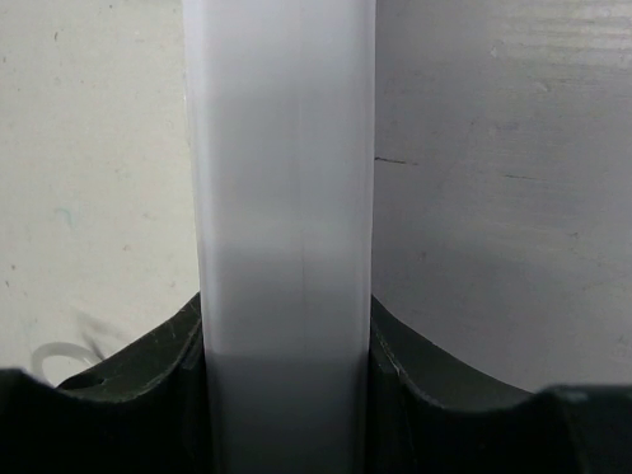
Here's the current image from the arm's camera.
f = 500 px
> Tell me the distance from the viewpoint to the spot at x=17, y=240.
26.3 centimetres.
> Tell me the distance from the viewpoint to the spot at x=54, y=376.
27.6 centimetres.
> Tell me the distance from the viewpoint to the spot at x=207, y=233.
8.1 centimetres.
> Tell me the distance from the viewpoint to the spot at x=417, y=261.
15.0 centimetres.
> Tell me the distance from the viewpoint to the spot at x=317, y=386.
8.6 centimetres.
